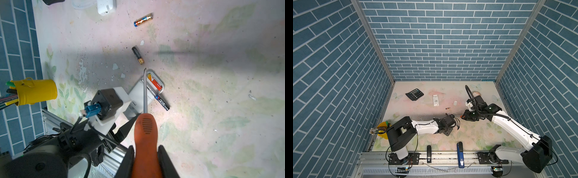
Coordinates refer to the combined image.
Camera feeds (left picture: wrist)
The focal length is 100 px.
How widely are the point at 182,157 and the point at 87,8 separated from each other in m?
0.462

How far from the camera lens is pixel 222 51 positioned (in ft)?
0.571

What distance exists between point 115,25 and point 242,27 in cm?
26.1

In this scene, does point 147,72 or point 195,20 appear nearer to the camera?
point 195,20

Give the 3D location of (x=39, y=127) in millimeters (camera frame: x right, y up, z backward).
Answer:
(-609, -184, -576)

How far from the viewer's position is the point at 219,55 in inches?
6.95

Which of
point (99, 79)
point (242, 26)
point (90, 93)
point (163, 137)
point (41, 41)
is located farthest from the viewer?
point (41, 41)

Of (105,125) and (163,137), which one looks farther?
(163,137)

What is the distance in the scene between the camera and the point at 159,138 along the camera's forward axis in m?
0.256

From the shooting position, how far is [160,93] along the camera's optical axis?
9.30 inches

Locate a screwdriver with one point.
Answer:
[145,130]

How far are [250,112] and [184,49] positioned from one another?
0.497 feet

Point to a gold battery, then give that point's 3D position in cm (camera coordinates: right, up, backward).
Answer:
[143, 20], at (-0.3, 15.0, -22.0)

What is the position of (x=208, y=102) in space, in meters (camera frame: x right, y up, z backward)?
(0.123, -0.016, -0.195)

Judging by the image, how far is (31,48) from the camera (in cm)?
50.1

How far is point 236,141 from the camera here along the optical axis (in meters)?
0.185

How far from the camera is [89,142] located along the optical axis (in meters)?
0.166

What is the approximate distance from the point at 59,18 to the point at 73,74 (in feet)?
0.638

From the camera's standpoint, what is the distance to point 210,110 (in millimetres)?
195
